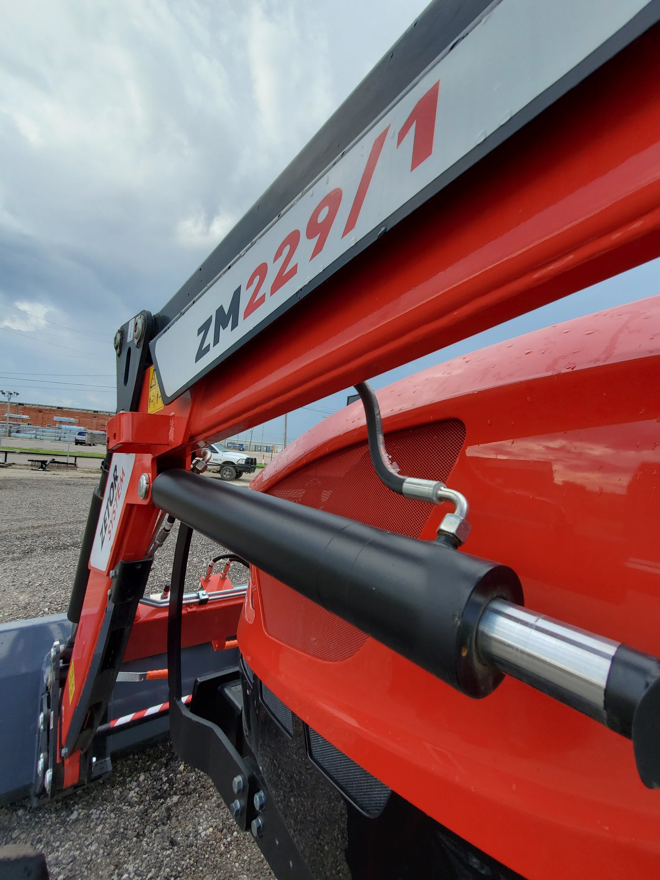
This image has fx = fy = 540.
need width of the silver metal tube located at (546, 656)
5.0 centimeters
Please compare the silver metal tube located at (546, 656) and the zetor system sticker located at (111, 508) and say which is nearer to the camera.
the silver metal tube
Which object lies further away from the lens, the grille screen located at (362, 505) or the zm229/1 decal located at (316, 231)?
the grille screen
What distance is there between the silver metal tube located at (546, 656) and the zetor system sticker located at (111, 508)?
94.0 centimeters
